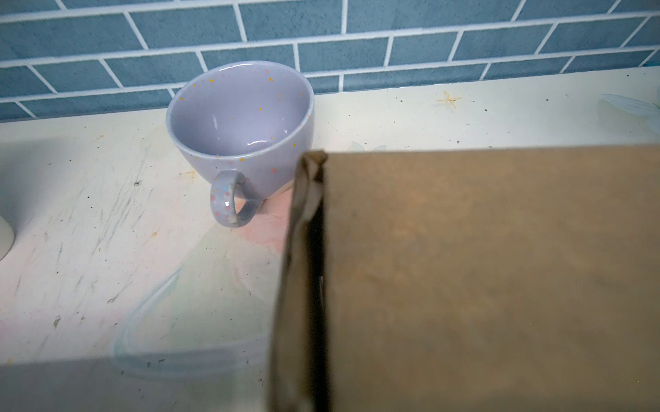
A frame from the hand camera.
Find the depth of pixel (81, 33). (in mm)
About 278 millimeters.
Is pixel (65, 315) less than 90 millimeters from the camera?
nope
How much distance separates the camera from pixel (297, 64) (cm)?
It's about 32.3 centimeters away.
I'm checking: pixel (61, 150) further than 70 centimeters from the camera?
nope
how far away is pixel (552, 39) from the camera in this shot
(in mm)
Close to 322 millimeters.
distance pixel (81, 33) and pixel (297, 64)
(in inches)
About 10.1 inches.
